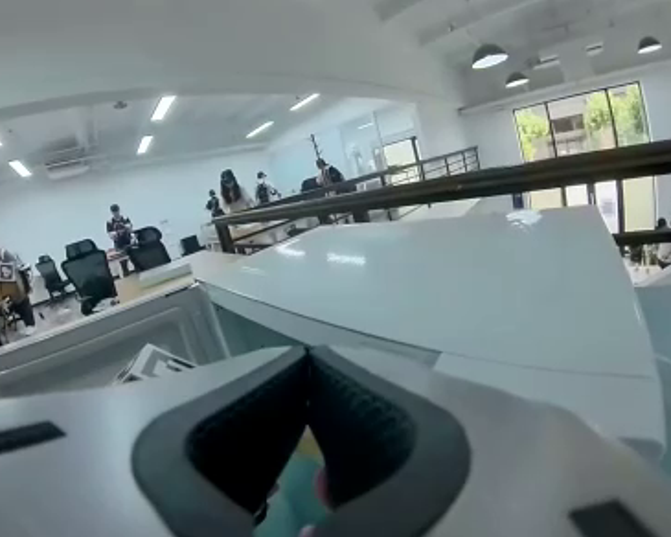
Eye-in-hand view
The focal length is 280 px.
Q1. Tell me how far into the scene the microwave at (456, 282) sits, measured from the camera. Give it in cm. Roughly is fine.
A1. 21 centimeters

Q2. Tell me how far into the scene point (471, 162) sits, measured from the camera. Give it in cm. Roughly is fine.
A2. 513 centimeters

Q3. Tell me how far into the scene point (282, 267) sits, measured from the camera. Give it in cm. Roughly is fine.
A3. 35 centimeters

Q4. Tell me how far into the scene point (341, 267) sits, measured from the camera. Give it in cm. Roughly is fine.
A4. 30 centimeters

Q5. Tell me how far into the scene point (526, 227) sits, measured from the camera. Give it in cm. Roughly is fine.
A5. 28 centimeters

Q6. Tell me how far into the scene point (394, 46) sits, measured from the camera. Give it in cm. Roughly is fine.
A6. 389 centimeters

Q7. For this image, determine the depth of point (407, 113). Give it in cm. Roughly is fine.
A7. 449 centimeters

